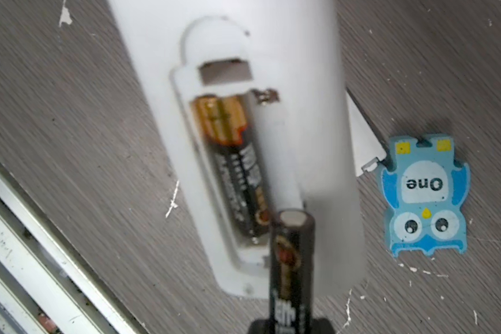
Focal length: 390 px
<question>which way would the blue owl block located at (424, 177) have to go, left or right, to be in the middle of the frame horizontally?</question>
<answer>left</answer>
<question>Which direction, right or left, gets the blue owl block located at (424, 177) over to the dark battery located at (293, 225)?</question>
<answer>left</answer>
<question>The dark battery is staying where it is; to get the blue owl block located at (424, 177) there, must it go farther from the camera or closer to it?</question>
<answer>closer</answer>
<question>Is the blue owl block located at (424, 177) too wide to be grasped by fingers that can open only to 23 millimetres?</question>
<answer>yes</answer>
